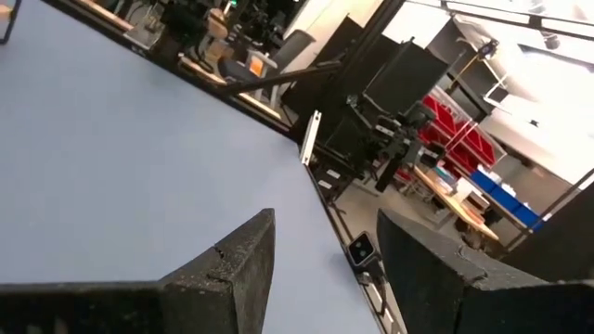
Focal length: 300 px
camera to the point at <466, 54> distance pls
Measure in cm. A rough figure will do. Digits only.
469
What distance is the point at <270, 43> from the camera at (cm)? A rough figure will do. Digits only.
235
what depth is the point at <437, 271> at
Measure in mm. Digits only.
69
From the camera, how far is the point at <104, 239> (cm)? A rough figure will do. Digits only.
26
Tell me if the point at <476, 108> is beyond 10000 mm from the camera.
Nope.
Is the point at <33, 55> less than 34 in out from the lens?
Yep.
